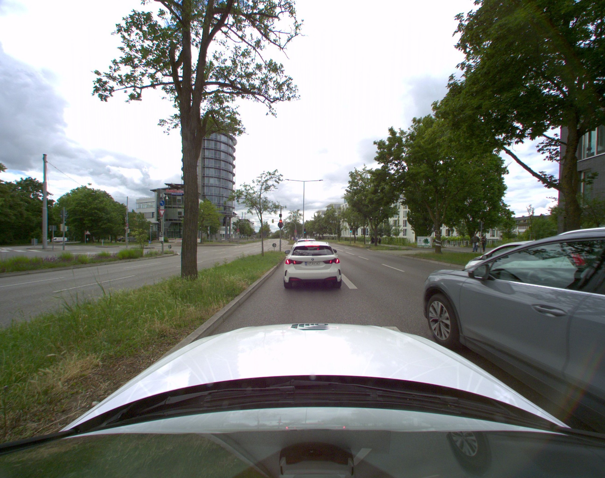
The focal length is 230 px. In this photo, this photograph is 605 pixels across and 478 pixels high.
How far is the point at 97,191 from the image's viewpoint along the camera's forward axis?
58.3 metres

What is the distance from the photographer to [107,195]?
57091 millimetres

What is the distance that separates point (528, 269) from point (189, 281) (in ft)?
20.6

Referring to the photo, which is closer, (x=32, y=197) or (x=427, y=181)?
(x=427, y=181)

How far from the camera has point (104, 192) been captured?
190 feet

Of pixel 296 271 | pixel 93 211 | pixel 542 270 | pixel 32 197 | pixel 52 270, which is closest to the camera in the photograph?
pixel 542 270

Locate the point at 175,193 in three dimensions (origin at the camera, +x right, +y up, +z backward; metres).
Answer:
(-37.20, 12.25, -63.95)

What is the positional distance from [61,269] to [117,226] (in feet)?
147

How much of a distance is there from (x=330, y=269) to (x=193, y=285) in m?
3.60

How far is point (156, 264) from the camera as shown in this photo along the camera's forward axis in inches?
593

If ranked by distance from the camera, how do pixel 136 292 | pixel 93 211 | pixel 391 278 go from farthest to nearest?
pixel 93 211
pixel 391 278
pixel 136 292

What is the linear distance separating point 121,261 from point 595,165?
3398cm

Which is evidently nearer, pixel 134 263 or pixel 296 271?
pixel 296 271

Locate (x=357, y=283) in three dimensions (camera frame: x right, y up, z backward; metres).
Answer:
(1.71, -1.52, -7.62)

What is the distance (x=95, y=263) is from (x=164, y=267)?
576cm

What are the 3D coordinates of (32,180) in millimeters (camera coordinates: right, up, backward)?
(-69559, 14446, -57452)

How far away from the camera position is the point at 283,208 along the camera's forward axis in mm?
16116

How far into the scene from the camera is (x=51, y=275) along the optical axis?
418 inches

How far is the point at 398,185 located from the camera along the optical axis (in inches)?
757

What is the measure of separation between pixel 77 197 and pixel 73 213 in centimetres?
587

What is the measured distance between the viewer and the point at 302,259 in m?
6.61

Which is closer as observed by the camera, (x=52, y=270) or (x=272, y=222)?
(x=52, y=270)

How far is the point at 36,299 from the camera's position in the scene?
6.05 metres
